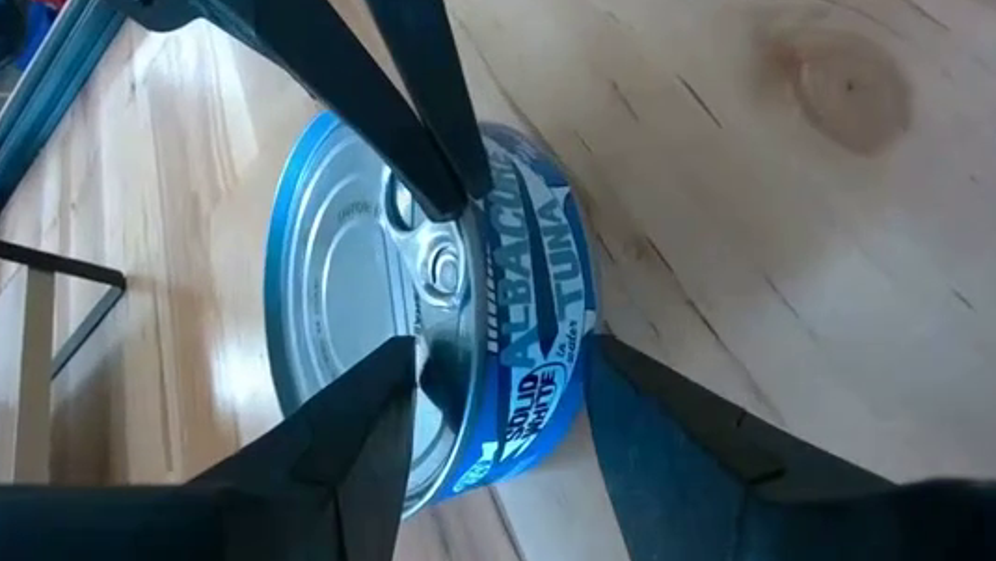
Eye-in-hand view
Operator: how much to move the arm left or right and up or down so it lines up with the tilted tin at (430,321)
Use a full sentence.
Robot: The in-plane displacement between the gripper axis and the tilted tin at (430,321) amounts to 1.4 cm to the left and 0.8 cm up.
